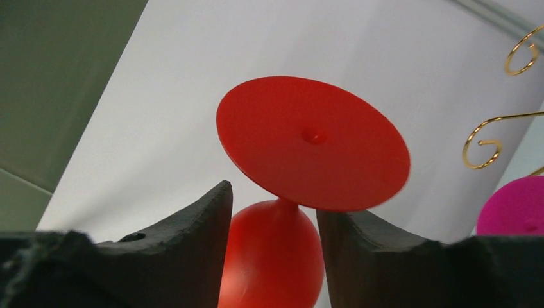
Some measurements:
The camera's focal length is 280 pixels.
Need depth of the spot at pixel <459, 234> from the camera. Roughly 67.5 cm from the viewpoint.
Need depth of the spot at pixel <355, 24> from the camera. Roughly 66.3 cm from the viewpoint.
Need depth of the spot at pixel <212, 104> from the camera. Roughly 66.3 cm from the viewpoint.
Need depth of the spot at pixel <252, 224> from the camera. Roughly 13.5 cm from the viewpoint.
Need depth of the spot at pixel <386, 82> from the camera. Roughly 67.2 cm from the viewpoint.
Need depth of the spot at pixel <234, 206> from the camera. Roughly 67.3 cm from the viewpoint.
